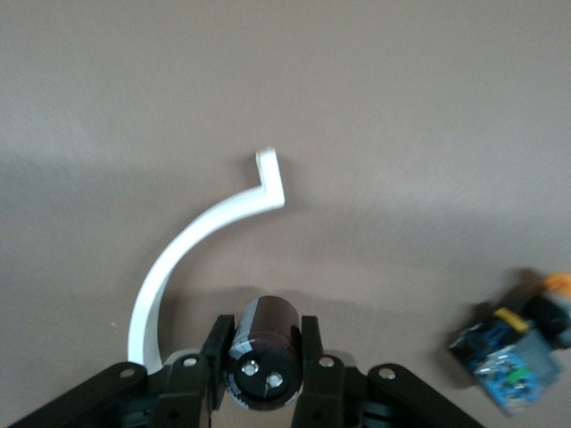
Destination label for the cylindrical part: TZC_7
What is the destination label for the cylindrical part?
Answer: TZC_7
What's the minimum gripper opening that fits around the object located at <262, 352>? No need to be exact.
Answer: around 28 mm
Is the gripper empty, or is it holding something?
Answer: The gripper is holding a dark cylindrical object between its jaws.
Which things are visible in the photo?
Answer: The photo shows a black gripper, a dark cylinder with two metal terminals, a white curved piece, and a blue circuit board with black and orange parts beside it.
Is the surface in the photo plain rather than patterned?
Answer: Yes, the surface is plain.
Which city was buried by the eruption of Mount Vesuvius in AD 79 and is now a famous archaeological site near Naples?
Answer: The city was Pompeii.
